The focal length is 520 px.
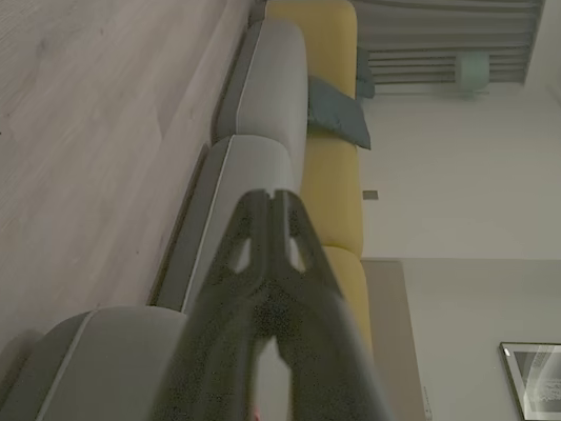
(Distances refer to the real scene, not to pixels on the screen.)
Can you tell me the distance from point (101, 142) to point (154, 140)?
0.355 m

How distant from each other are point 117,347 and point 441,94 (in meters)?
4.263

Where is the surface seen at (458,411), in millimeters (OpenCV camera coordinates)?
(905, 1016, 2751)

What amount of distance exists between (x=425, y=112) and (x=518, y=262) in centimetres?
165.7

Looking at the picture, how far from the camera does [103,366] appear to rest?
77.3cm

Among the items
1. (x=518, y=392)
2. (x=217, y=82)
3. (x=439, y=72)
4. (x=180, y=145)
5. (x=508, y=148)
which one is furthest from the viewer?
(x=439, y=72)

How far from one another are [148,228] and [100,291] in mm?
321

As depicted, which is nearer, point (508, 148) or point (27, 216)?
point (27, 216)

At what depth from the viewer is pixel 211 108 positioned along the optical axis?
220.4cm

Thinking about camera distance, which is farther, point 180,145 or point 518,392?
point 518,392

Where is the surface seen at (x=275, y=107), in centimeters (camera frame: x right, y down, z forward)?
(-2.8, -45.4, 221.9)

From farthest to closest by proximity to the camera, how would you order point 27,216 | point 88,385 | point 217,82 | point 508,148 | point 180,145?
point 508,148, point 217,82, point 180,145, point 27,216, point 88,385

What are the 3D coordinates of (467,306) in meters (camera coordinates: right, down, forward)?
(1.137, 0.579, 3.217)

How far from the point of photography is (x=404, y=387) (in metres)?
2.349

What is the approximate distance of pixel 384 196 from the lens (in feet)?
11.139

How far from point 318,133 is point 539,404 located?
1895 mm

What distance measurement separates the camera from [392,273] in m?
2.905

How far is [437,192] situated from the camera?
3.457 meters

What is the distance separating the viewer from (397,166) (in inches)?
143.97

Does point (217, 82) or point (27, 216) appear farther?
point (217, 82)

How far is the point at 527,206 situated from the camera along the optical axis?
11.090 ft

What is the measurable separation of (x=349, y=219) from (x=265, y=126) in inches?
29.05

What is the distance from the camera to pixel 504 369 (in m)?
2.921
